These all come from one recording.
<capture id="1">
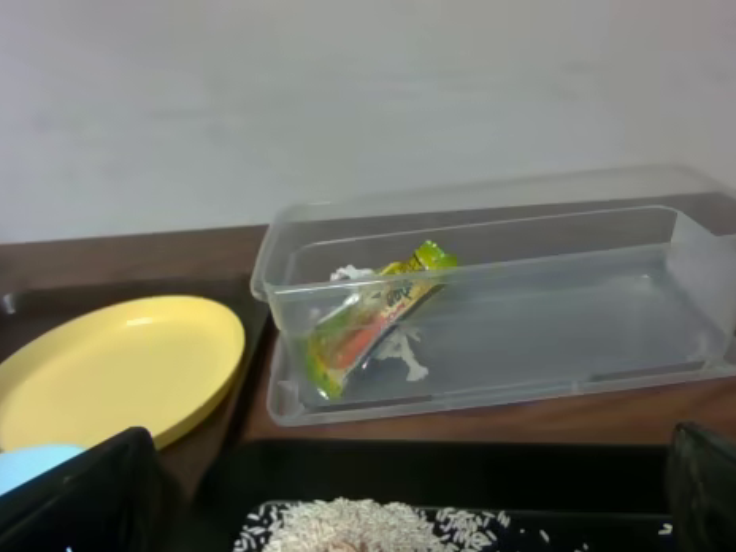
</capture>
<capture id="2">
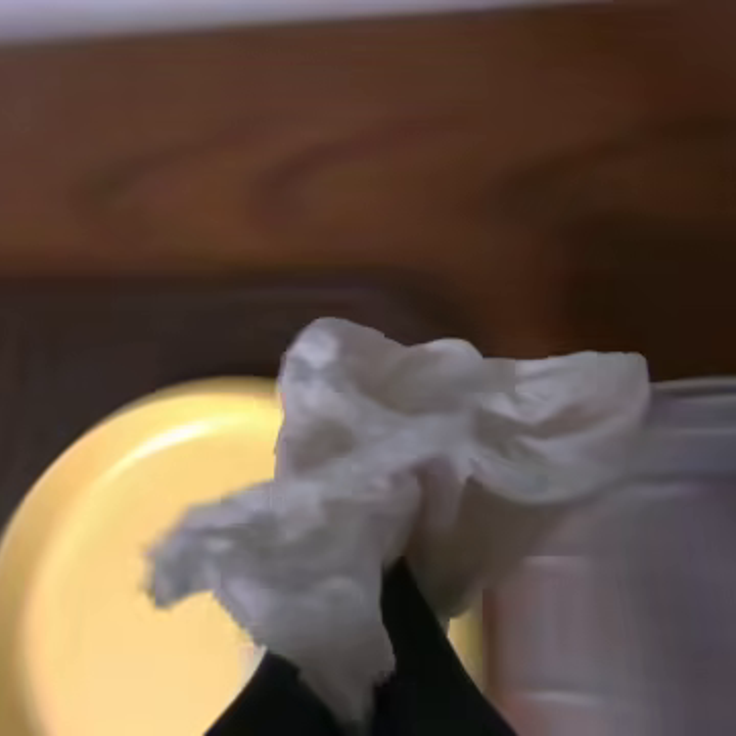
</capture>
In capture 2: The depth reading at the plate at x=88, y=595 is 25.9 cm.
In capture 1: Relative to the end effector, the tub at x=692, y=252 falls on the right.
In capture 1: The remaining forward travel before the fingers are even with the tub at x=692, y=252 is 27.9 cm.
